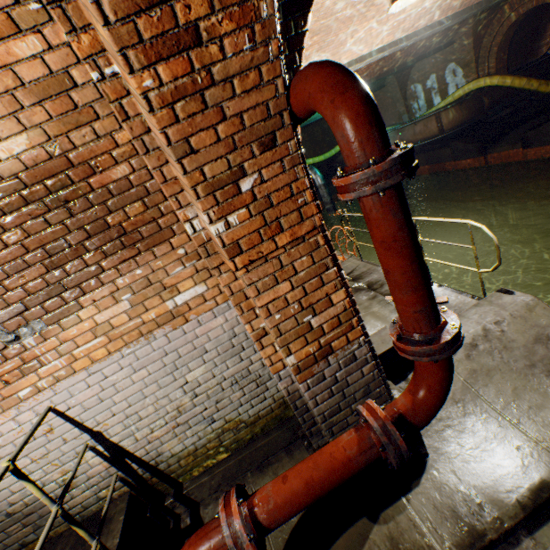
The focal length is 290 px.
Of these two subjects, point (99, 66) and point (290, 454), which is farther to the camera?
point (290, 454)

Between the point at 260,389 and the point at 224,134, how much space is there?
2.47 m

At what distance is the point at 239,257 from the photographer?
6.22 ft

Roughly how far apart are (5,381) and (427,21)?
35.5 feet

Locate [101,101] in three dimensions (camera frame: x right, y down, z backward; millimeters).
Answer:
(-1056, -1057, -1727)

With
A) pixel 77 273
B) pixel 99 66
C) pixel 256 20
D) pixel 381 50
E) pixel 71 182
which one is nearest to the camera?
pixel 256 20

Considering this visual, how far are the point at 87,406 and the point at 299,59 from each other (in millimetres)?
3384

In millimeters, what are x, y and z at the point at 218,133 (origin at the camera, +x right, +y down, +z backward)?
(-297, -750, -1504)

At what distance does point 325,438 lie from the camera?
2876 millimetres

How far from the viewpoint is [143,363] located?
2613 mm

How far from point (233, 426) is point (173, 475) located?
791 mm

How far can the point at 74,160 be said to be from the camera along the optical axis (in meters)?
1.86

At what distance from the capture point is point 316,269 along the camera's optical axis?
210cm

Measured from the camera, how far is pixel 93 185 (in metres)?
1.99

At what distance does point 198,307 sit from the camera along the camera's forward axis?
262 centimetres

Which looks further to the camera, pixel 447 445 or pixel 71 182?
pixel 447 445

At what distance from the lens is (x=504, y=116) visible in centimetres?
1378

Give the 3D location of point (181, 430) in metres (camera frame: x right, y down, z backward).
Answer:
(-0.95, 1.57, -2.89)

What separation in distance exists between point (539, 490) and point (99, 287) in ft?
12.7

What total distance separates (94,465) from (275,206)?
2.98m

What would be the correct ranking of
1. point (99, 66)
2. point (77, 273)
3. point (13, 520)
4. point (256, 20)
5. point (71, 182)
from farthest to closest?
point (13, 520) > point (77, 273) > point (71, 182) > point (99, 66) > point (256, 20)

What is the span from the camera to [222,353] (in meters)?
2.81

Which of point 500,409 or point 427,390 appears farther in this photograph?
point 500,409
